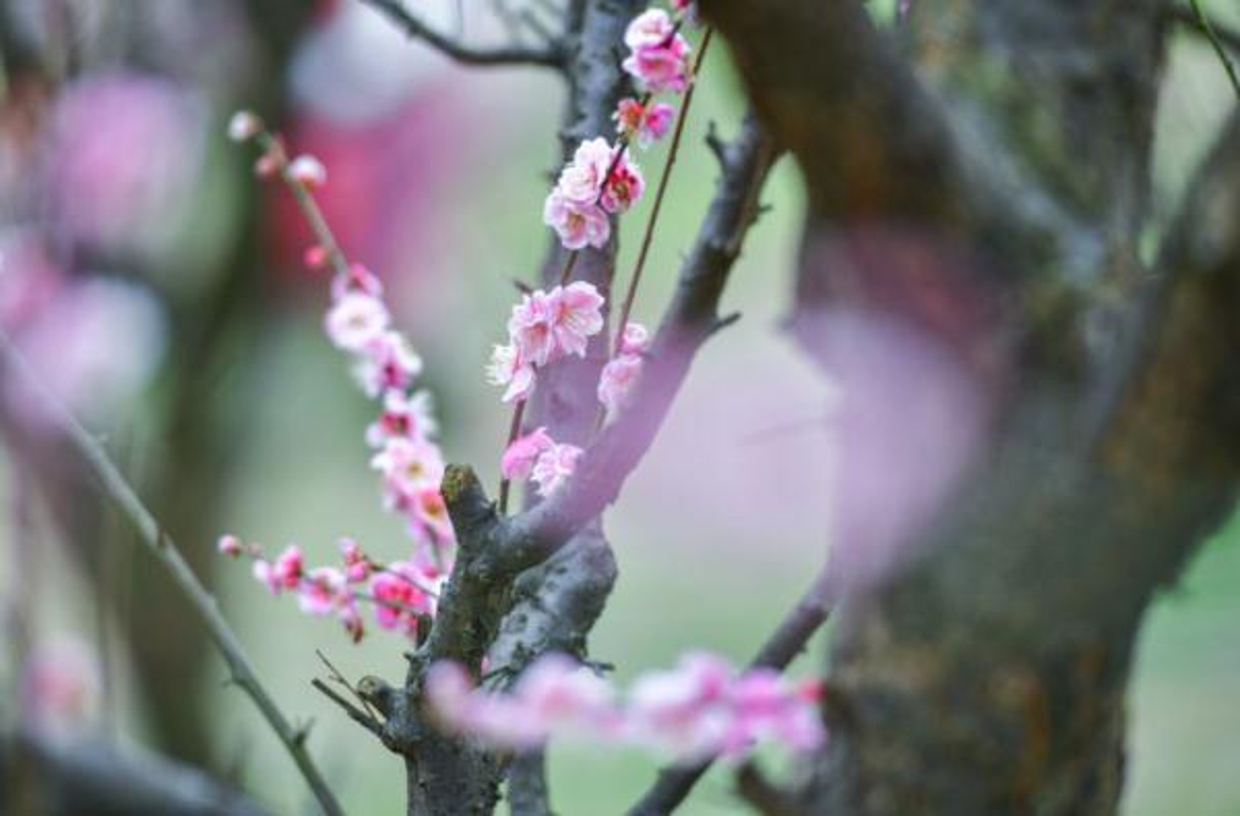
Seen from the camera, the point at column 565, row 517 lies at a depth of 32.0 inches.
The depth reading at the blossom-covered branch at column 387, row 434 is 45.9 inches.
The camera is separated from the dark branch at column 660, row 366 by 31.8 inches.
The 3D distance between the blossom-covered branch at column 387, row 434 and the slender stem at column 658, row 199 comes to 10.5 inches.
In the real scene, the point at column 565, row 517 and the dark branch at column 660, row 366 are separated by 2.3 inches, point to point.
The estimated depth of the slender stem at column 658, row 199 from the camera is 37.2 inches.
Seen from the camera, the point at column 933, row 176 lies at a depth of 28.8 inches.
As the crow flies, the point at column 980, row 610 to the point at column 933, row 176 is 5.1 inches.
